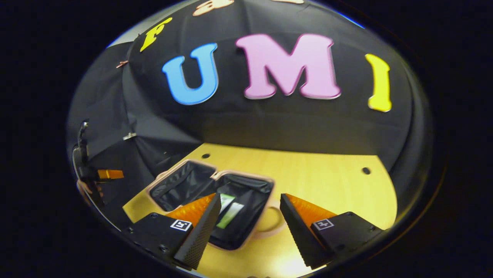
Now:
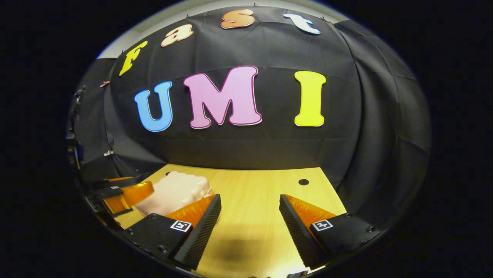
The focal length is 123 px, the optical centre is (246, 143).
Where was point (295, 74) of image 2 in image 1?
[366, 55]
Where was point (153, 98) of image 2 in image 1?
[189, 64]
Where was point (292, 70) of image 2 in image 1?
[361, 52]
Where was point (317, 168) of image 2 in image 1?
[375, 156]
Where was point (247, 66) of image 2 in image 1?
[319, 35]
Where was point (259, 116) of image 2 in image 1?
[338, 90]
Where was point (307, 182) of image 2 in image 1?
[369, 171]
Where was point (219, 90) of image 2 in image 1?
[289, 54]
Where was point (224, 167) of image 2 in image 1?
[280, 149]
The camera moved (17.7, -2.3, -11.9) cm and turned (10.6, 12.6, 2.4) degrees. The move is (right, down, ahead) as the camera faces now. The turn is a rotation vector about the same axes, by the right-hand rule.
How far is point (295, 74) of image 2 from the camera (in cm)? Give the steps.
Same point in image 1: (366, 55)
Lens distortion: too large to triangulate
Estimated depth: about 45.5 cm
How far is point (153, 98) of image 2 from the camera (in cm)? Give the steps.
Same point in image 1: (189, 64)
Lens distortion: too large to triangulate
Estimated depth: about 50.3 cm
